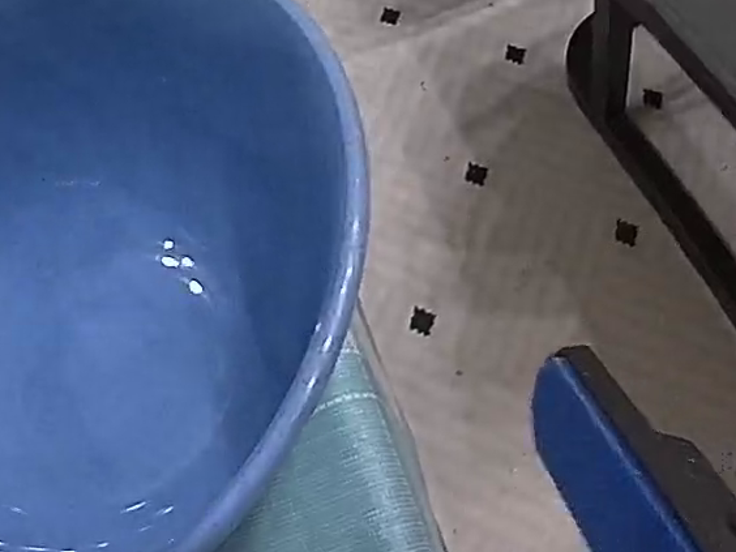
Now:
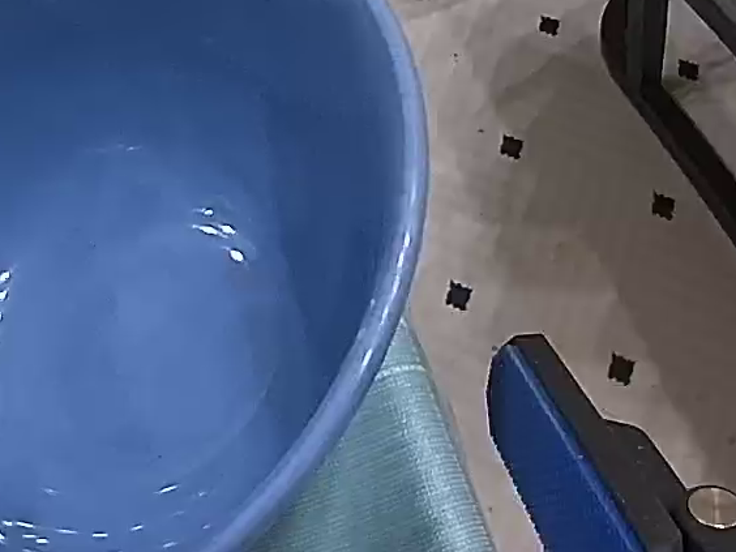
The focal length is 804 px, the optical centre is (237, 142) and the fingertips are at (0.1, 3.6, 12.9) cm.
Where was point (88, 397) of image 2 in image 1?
[52, 419]
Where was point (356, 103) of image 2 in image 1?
[305, 141]
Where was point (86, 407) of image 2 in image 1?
[51, 429]
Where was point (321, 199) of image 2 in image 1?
[273, 231]
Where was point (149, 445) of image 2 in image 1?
[113, 466]
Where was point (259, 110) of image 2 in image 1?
[213, 146]
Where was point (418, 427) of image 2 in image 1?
[369, 451]
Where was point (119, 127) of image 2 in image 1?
[78, 158]
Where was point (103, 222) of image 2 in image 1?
[63, 249]
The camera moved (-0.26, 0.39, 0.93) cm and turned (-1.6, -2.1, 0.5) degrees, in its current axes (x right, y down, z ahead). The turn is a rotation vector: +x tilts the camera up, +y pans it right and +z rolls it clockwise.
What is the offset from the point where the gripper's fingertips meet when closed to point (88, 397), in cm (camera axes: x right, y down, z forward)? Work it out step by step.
Match in image 1: (52, 419)
Lens distortion: too large to triangulate
Estimated depth ≈ 19.0 cm
Right of the camera ≈ -3.7 cm
Down from the camera ≈ 6.3 cm
Offset = (right, down, depth) − fingertips = (-3.7, 6.3, 19.0) − (0.1, 3.6, 12.9) = (-3.8, 2.7, 6.1) cm
Between the fingers? no
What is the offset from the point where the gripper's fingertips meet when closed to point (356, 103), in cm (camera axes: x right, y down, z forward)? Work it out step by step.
Match in image 1: (305, 141)
Lens distortion: small
With the camera's turn undone = (305, 141) rotated by (1.6, 2.1, -0.5) degrees = (335, 118)
Disparity in x = 335 − 356 = -21 px
Pixels from centre = 335 − 237 = 98 px
Depth = (focal length × move right − pixels from centre × move ahead) / disparity = (804 × (-0.26) − 98 × 0.93) / (-21) = (-209.04 − 91.14) / (-21) = -300.18 / (-21) = 14.3 cm
Right of the camera = (x − centre x) × depth / focal length = (356 − 237) × 14.3 / 804 = 2.1 cm
Down from the camera = (y − centre y) × depth / focal length = (103 − 142) × 14.3 / 804 = -0.7 cm
Offset = (right, down, depth) − fingertips = (2.1, -0.7, 14.3) − (0.1, 3.6, 12.9) = (2.0, -4.3, 1.4) cm
Between the fingers? no
